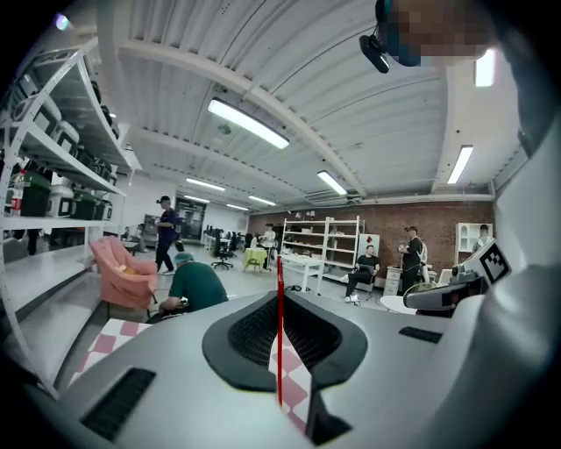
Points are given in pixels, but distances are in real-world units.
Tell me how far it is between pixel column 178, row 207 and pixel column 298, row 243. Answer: about 5.27 m
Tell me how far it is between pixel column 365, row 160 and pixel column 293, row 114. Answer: about 1.78 m
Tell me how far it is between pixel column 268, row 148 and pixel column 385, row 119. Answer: about 2.15 m
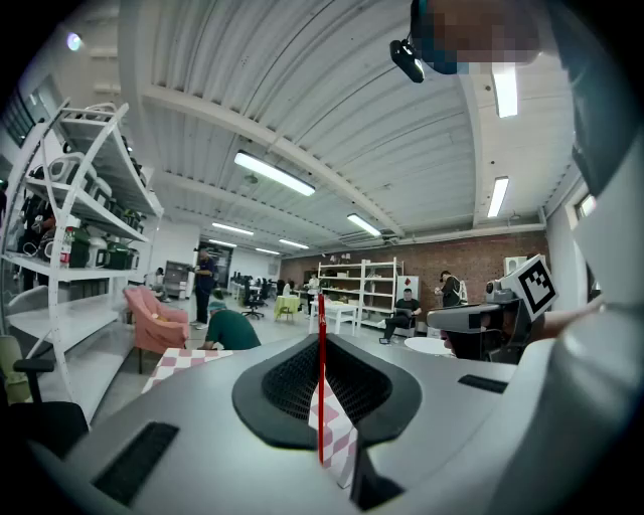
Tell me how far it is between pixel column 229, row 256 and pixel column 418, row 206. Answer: about 6.52 m
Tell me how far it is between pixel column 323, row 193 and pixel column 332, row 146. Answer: about 1.21 m
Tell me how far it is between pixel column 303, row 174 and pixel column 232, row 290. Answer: about 5.41 m
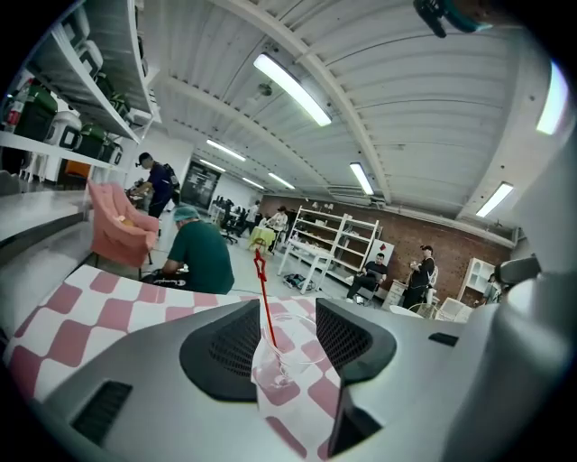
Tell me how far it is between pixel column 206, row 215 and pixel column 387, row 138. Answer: about 6.06 m
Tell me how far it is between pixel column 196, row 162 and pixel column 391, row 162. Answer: about 6.17 m
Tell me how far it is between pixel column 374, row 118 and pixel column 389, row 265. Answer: about 3.59 m
